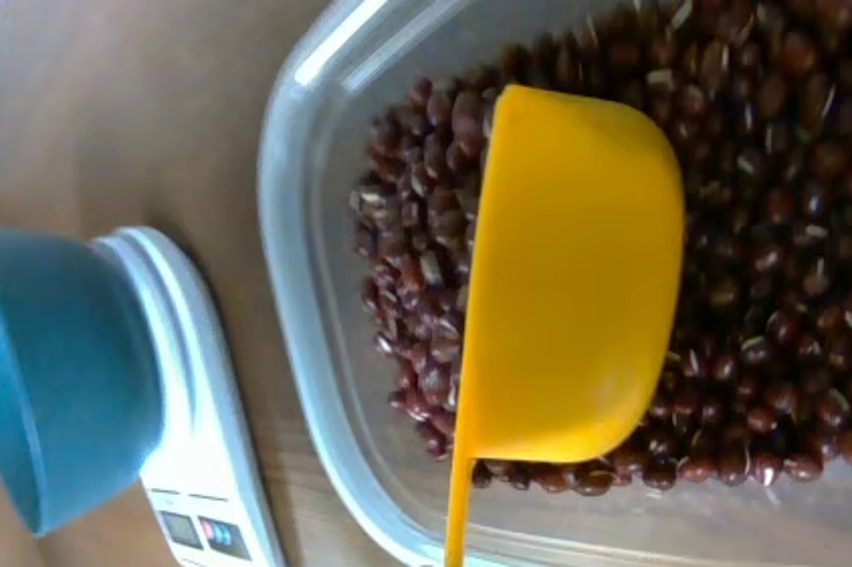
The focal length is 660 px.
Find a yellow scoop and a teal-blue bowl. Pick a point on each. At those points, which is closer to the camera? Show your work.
Yellow scoop: at (578, 249), depth ≈ 9.7 cm
Teal-blue bowl: at (45, 309), depth ≈ 29.6 cm
Depths: 9.7 < 29.6
Answer: yellow scoop
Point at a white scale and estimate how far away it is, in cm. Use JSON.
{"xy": [200, 481], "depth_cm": 37.4}
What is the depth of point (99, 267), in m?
0.34
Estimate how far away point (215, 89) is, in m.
0.32
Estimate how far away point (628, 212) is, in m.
0.10
